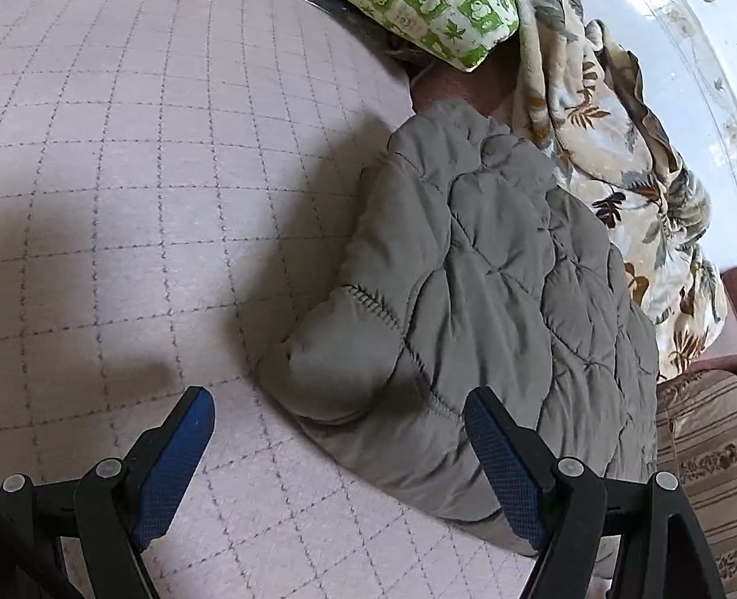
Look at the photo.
> What is the depth value of the spot at (156,226) in m?
0.158 m
> For this image, determine the depth of the spot at (329,466). Give it in m.
0.174 m
> is the spot at (419,46) behind the spot at (223,419) depth-wise
yep
> distance from the spot at (223,419) to the spot at (645,157) in m?
0.704 m
